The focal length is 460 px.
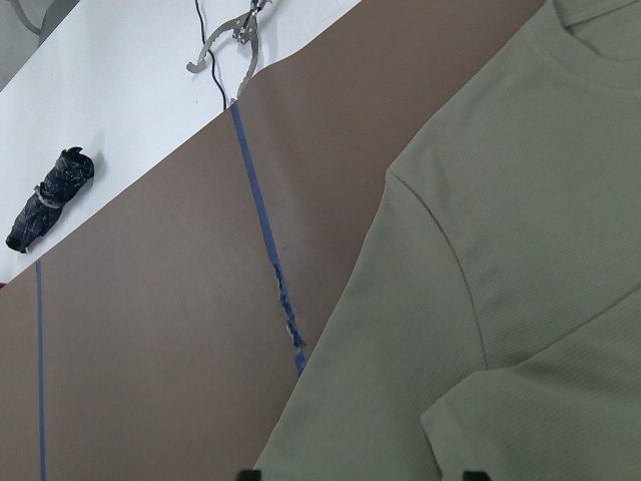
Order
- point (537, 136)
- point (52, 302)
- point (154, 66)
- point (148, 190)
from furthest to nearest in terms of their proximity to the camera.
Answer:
point (154, 66)
point (52, 302)
point (148, 190)
point (537, 136)

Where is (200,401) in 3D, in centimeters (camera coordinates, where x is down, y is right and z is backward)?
(15.6, -11.6, -44.4)

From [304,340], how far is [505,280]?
171 mm

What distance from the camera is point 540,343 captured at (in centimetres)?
29.6

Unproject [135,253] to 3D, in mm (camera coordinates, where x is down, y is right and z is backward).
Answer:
(17, -222, -553)

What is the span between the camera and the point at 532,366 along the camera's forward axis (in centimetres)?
29.6

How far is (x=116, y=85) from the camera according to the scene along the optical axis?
34.51 inches

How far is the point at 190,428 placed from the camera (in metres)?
0.443

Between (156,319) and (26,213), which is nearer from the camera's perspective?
(156,319)

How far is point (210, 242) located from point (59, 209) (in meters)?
0.539

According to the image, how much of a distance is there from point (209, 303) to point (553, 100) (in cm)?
35.0

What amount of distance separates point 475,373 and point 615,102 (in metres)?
0.202

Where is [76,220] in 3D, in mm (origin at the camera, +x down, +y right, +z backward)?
(-33, -448, -845)

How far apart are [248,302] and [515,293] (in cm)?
23.8

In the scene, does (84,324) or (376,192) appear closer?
(376,192)

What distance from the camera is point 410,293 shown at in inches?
13.89

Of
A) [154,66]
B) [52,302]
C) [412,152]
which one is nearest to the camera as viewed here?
[412,152]

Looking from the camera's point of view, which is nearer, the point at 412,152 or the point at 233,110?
the point at 412,152

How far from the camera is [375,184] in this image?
39.3 centimetres

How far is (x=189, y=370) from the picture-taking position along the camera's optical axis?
1.512 feet

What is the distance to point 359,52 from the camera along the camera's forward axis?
0.433 m

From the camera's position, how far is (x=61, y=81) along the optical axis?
3.316 ft

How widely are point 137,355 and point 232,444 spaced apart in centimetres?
16.6
